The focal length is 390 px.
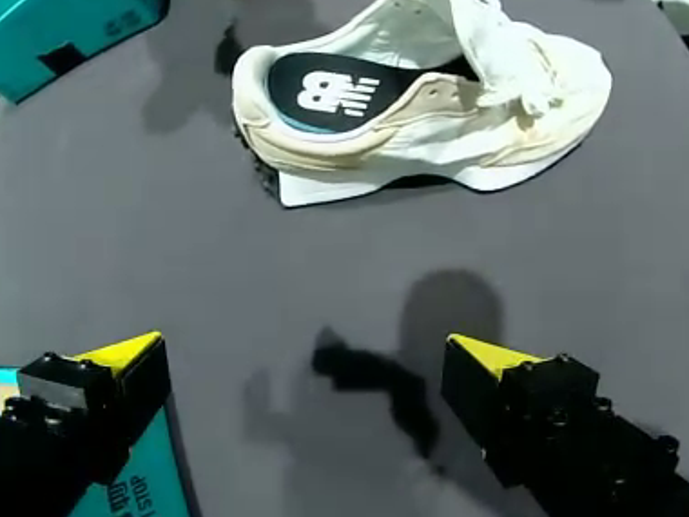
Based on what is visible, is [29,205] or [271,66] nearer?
[271,66]

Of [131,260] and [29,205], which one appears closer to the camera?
[131,260]

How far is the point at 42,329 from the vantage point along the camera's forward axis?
1.038 ft

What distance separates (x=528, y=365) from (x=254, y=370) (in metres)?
0.236

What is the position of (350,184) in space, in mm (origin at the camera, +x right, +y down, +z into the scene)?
(5, -53, 272)

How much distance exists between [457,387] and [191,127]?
32.9 centimetres

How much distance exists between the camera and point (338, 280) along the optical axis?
0.281 meters

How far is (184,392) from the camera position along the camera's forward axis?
11.13 inches

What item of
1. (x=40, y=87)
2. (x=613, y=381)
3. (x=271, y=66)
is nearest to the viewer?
(x=271, y=66)

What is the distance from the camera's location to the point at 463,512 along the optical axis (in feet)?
0.771

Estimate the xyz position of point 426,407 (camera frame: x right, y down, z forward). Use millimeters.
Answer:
(59, 107, 256)

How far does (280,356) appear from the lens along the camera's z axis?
278 millimetres

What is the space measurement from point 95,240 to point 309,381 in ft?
0.814

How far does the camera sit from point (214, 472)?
0.267m

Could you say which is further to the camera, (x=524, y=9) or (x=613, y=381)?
(x=524, y=9)

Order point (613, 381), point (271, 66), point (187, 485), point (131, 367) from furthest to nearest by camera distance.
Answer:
point (187, 485)
point (613, 381)
point (271, 66)
point (131, 367)

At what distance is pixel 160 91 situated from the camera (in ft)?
1.127

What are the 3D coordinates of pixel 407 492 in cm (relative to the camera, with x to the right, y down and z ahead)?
(4.8, 17.6, 24.5)

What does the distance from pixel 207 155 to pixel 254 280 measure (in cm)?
12.3

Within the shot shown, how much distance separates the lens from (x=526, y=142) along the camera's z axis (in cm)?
22.8

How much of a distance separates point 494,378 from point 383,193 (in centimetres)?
22.1

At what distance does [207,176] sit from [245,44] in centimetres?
14.9

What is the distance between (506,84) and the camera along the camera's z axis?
0.628ft
